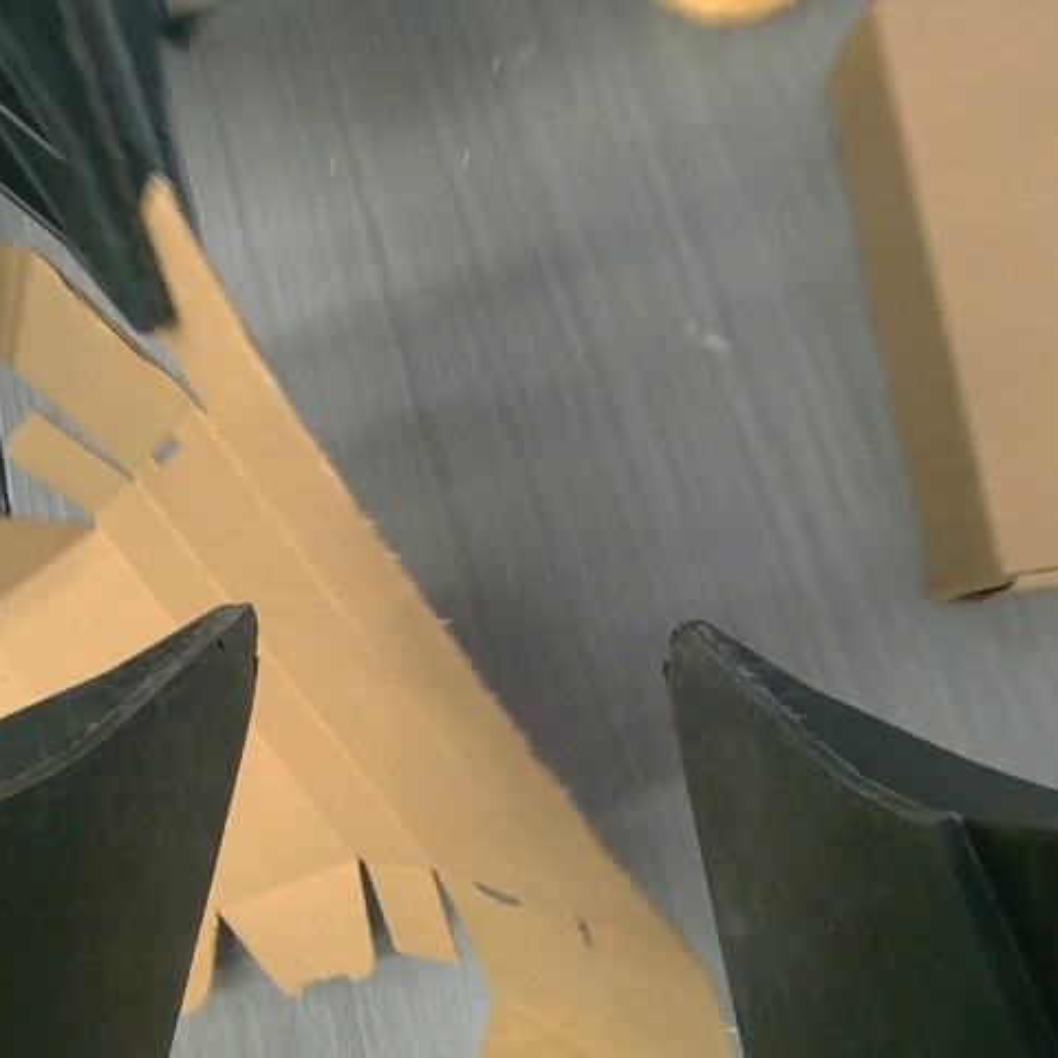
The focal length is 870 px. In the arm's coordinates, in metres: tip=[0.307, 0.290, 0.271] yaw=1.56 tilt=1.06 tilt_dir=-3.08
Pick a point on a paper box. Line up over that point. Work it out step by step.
Paper box: at (1008, 126)
Going straight down, the gripper lands at: (548, 669)
Gap right in the picture ≈ 0.191 m
Gap up in the picture ≈ 0.211 m
Picture right, in the arm's axes = (cos(yaw), sin(yaw)) = (cos(1.56), sin(1.56)) = (0.011, 1.000)
Picture up, in the arm's axes = (-sin(yaw), cos(yaw)) = (-1.000, 0.011)
Move = gap right × picture right + gap up × picture up = 0.191 × (0.011, 1.000) + 0.211 × (-1.000, 0.011) = (-0.209, 0.193) m
Goal = tip + move = (0.307, 0.290) + (-0.209, 0.193) = (0.098, 0.483) m
Length of the move = √((-0.209)² + 0.193²) = 0.284 m
Lined up already (within 0.02 m)? 0.284 ≥ 0.02, so no
